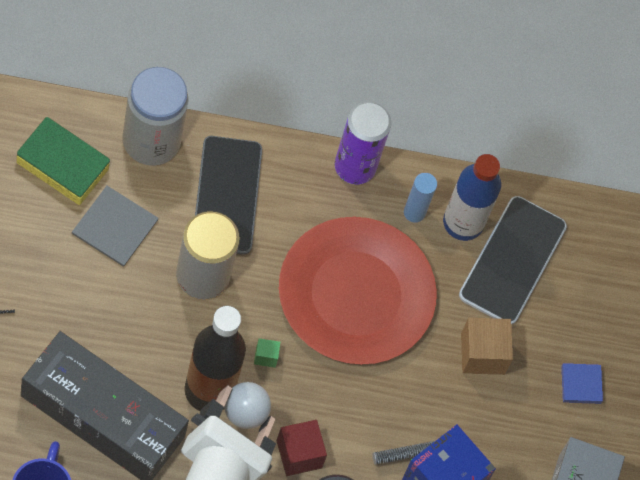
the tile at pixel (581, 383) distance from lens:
3.38 m
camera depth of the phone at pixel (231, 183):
3.43 m
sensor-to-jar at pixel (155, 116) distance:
3.31 m
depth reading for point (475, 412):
3.36 m
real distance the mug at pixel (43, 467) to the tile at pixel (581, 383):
0.67 m
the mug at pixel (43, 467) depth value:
3.18 m
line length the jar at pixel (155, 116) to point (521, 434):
0.58 m
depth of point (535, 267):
3.44 m
